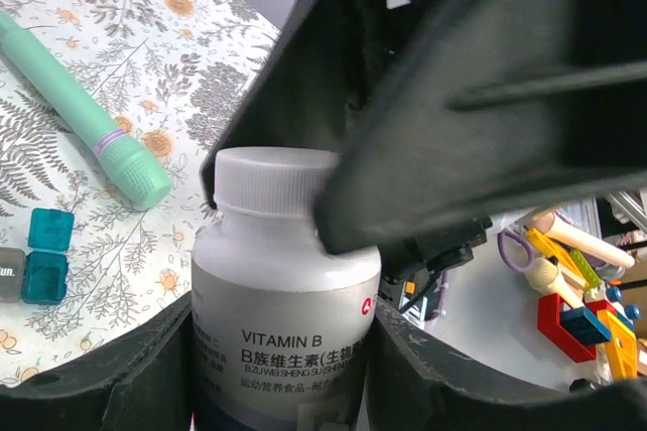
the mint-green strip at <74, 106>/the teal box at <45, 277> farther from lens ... The mint-green strip
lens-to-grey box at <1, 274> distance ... 310 millimetres
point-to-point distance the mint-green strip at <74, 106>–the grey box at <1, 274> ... 170 millimetres
